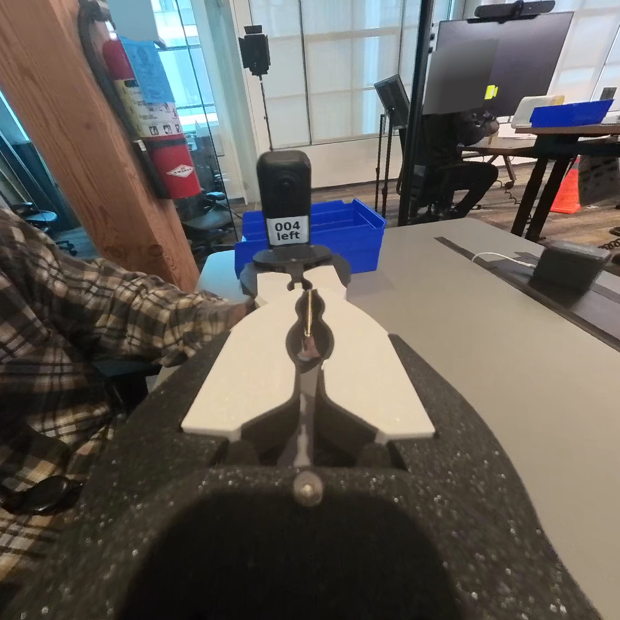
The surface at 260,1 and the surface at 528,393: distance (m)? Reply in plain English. Straight-line distance, the surface at 260,1 to the surface at 528,393: 5.44 meters.
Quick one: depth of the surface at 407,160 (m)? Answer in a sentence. Measured from the camera, the surface at 407,160 is 1.18 meters away.
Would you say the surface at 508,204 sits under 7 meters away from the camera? yes
